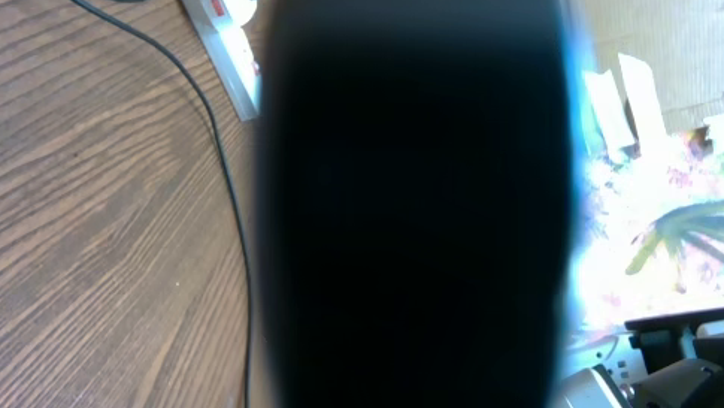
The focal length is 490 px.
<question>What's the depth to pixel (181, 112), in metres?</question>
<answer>approx. 0.453 metres</answer>
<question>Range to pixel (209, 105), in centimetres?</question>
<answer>approx. 50.1 centimetres</answer>
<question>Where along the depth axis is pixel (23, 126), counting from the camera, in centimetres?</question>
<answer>approx. 30.2 centimetres</answer>
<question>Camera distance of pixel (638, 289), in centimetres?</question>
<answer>approx. 112.3 centimetres</answer>
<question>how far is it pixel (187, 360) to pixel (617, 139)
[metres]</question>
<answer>approx. 0.878 metres</answer>
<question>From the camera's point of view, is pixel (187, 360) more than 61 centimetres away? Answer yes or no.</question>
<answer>no</answer>
